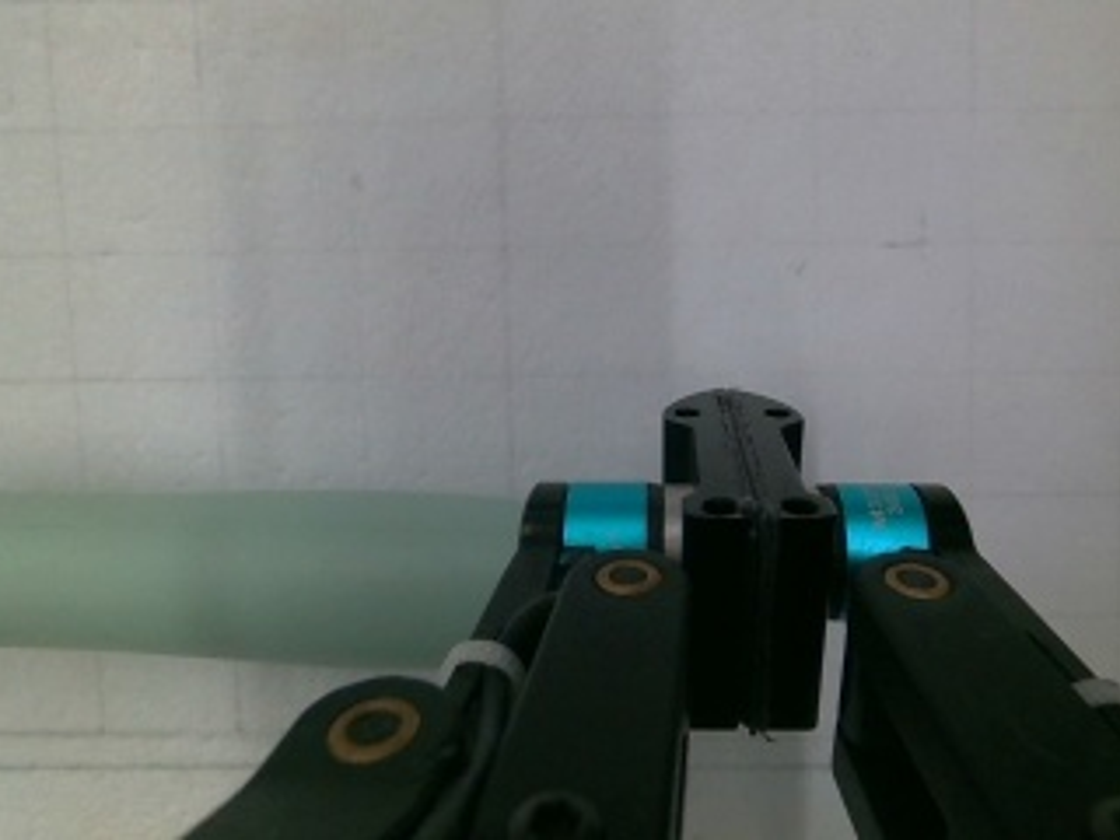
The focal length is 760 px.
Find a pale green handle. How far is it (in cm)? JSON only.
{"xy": [327, 579], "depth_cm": 10.2}
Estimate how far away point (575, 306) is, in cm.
11.9
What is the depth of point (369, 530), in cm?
10.4
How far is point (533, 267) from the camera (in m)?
0.12
